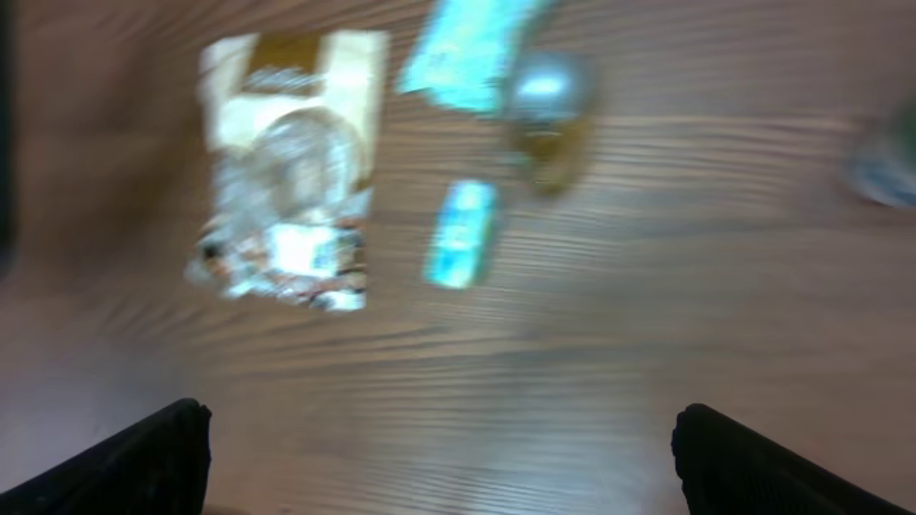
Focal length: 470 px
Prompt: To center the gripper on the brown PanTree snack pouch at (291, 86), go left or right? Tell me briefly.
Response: Should be left.

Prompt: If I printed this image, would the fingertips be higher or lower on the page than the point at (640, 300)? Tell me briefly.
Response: In the image, the fingertips appear lower than the point at (640, 300).

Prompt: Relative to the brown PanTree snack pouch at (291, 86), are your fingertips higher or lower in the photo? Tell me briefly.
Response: The fingertips are lower in the photo.

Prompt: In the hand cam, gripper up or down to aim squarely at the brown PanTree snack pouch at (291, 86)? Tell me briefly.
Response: Up, toward the brown PanTree snack pouch at (291, 86).

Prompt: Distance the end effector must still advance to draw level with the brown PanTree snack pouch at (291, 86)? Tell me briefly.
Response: Still 12.6 inches.

